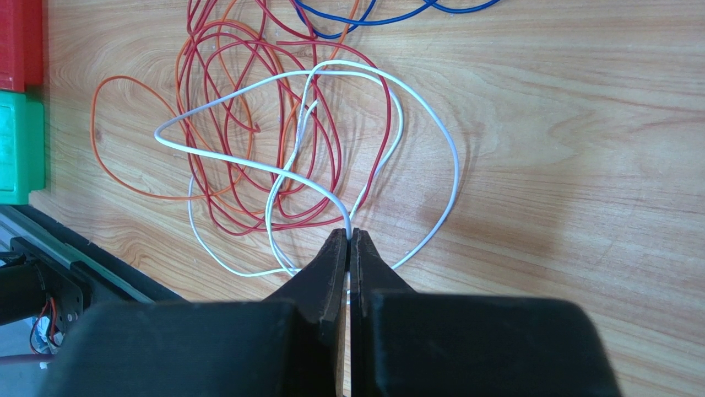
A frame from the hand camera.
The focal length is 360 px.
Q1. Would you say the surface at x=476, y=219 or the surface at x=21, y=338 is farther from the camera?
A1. surface at x=21, y=338

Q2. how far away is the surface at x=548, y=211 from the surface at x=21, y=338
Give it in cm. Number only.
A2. 67.4

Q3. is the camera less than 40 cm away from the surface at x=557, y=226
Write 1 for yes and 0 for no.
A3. 1

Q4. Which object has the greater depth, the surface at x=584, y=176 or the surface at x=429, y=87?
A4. surface at x=429, y=87

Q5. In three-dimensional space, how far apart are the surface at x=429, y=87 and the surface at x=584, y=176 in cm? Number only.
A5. 7.9

